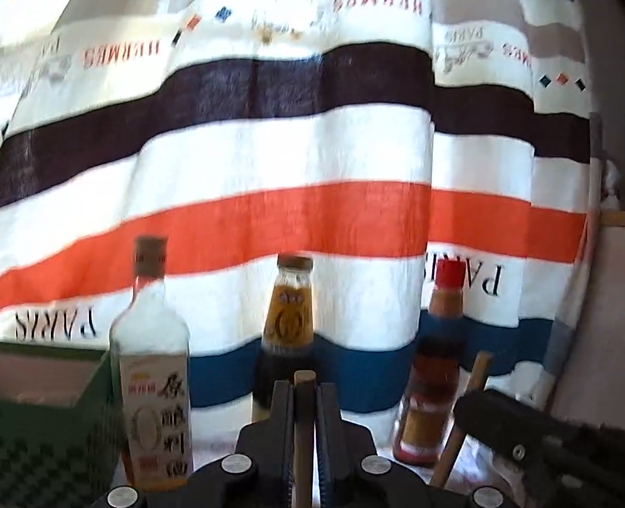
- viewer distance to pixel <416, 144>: 0.292 m.
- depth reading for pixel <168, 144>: 0.290 m.
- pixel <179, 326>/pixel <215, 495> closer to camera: Pixel <215, 495>.
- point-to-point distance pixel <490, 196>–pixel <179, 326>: 0.337 m.
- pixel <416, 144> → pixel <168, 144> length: 0.210 m.
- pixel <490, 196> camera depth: 0.363 m.
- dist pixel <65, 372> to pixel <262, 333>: 0.223 m.
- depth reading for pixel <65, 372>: 0.312 m.
